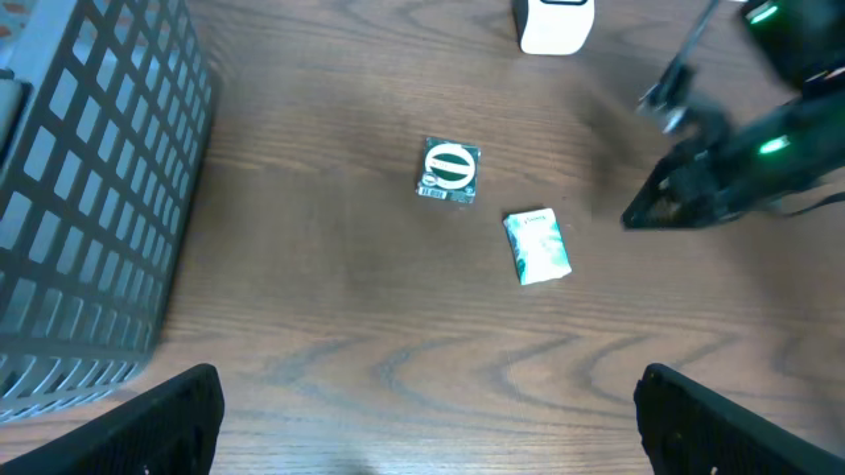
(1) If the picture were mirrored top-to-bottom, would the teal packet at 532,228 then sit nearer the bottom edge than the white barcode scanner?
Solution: no
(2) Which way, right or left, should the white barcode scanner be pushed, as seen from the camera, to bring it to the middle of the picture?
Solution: left
